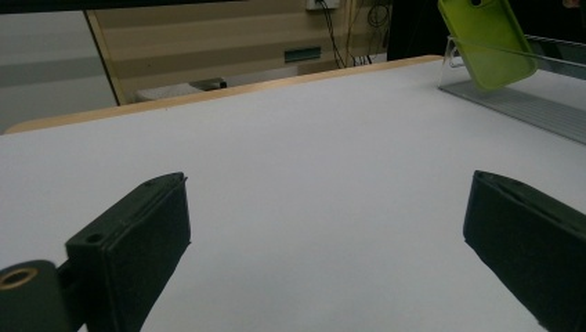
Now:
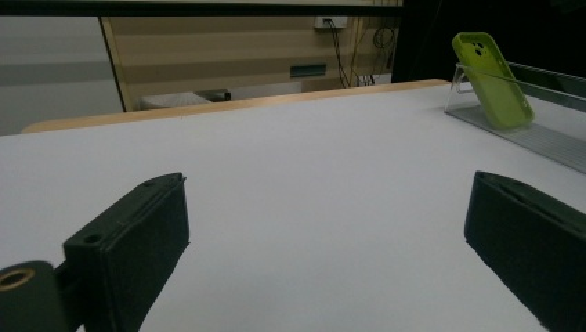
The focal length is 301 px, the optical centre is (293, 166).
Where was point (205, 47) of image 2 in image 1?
[195, 36]
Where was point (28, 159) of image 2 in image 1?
[11, 160]
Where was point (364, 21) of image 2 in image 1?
[357, 0]
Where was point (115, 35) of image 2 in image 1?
[102, 29]
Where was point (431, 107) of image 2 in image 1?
[425, 83]
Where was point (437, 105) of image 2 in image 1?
[431, 81]
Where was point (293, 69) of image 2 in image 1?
[288, 54]
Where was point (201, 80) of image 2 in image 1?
[194, 71]
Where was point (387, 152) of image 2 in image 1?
[378, 133]
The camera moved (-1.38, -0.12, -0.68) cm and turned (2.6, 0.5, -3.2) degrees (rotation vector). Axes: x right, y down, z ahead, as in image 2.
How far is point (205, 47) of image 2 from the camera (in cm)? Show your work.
In image 1: (195, 36)
Lens distortion: small
With the camera's turn undone = (195, 36) rotated by (-2.6, -0.5, 3.2) degrees = (201, 46)
Shift in x = 201 - 205 = -4 px, too small to triangulate
Estimated depth ≈ 134.7 cm
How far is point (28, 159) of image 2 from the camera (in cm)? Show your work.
In image 1: (11, 160)
Lens distortion: small
With the camera's turn undone = (11, 160) rotated by (-2.6, -0.5, 3.2) degrees = (7, 158)
Shift in x = 7 - 28 = -21 px
Pixels from centre = 7 - 293 = -286 px
Depth = (focal length · move right - pixels from centre · move ahead) / shift = (301 · (-1.38) - (-286) · (-0.68)) / (-21) = (-415.38 - 194.48) / (-21) = -609.86 / (-21) = 29.0 cm
